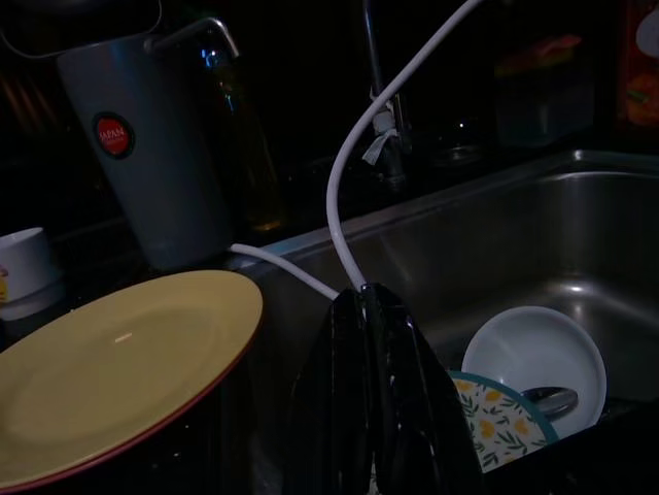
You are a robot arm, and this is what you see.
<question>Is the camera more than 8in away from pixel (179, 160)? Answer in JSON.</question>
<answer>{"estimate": true}</answer>
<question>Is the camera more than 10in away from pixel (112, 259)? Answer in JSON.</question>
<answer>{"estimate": true}</answer>
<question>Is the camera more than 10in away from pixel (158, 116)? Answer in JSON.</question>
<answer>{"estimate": true}</answer>
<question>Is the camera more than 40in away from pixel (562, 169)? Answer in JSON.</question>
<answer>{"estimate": false}</answer>
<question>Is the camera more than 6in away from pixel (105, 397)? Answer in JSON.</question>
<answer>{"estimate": true}</answer>
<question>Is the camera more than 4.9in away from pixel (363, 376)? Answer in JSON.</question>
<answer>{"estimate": false}</answer>
